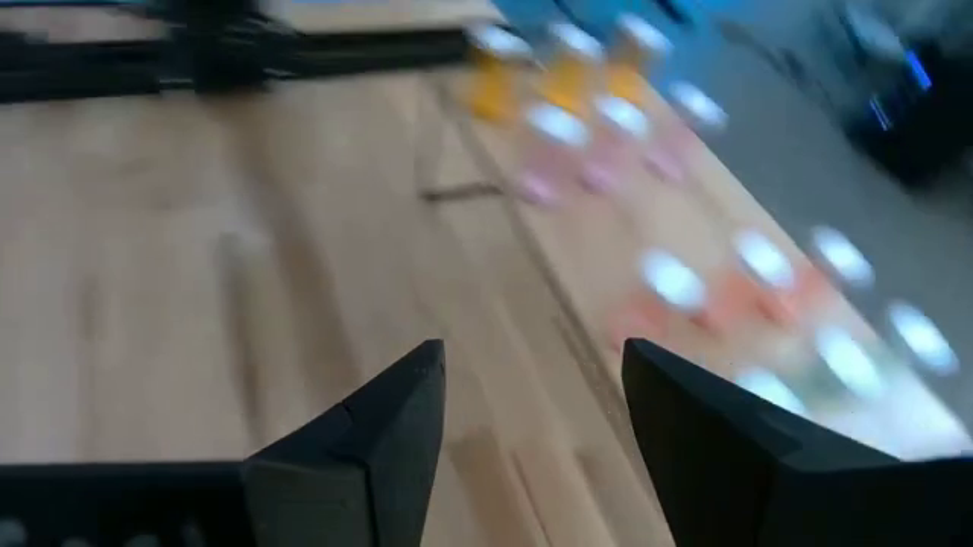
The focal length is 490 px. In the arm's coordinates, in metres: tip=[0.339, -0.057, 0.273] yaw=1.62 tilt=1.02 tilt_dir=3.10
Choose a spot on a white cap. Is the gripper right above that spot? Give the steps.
White cap: at (671, 278)
Spot straight below the gripper: below the picture
Error right in the picture ≈ 0.125 m
Error up in the picture ≈ 0.140 m
Picture right, in the arm's axes = (cos(yaw), sin(yaw)) = (cos(1.62), sin(1.62)) = (-0.049, 0.999)
Picture up, in the arm's axes = (-sin(yaw), cos(yaw)) = (-0.999, -0.049)
Move = error right * picture right + error up * picture up = 0.125 * (-0.049, 0.999) + 0.140 * (-0.999, -0.049) = (-0.146, 0.118) m
Goal = tip + move = (0.339, -0.057) + (-0.146, 0.118) = (0.193, 0.061) m
Length of the move = sqrt((-0.146)^2 + 0.118^2) = 0.188 m
Lined up (within 0.02 m)? 0.188 >= 0.02, so no
